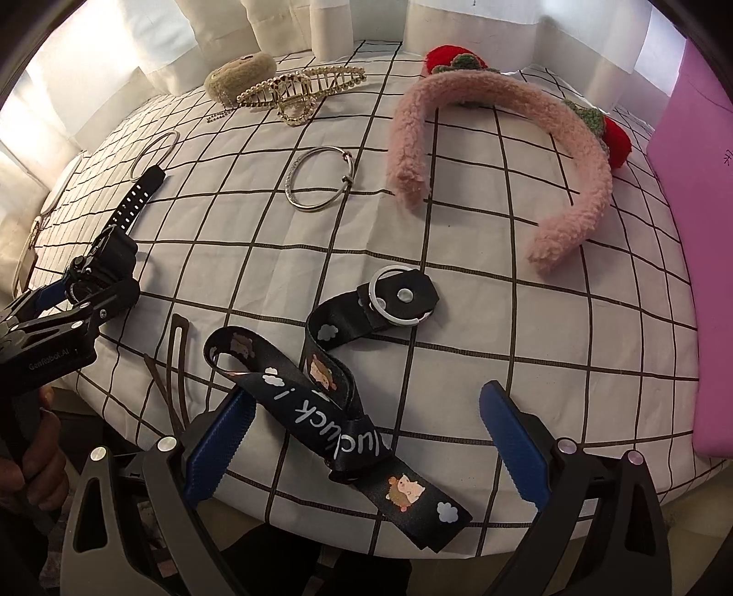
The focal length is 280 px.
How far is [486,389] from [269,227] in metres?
0.137

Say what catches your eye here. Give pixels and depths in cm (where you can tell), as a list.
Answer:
- metal ring [399, 296]
- pink fluffy headband [570, 130]: 12.8 cm
- pink box [700, 229]
- black printed lanyard strap [330, 403]: 10.3 cm

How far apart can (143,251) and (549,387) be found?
0.270 metres

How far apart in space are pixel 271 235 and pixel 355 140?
8.7 cm

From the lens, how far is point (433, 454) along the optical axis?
0.105m

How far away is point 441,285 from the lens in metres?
0.127

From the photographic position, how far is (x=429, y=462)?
0.341 ft

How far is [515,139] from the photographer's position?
0.505ft

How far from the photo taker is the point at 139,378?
128mm

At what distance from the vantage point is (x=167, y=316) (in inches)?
5.45

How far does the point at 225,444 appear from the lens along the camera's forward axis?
7.9 cm

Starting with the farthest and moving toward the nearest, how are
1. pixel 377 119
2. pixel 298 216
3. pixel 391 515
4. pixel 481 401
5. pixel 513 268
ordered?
pixel 377 119 > pixel 298 216 > pixel 513 268 > pixel 481 401 > pixel 391 515

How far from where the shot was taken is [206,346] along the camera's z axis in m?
0.118

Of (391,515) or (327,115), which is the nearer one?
(391,515)

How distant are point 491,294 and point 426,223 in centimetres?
4.9

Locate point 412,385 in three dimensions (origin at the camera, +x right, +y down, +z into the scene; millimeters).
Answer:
(19, 31, 115)

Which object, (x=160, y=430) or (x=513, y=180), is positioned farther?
(x=513, y=180)

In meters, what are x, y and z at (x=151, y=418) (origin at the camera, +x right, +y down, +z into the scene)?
(-0.125, 0.061, 0.119)
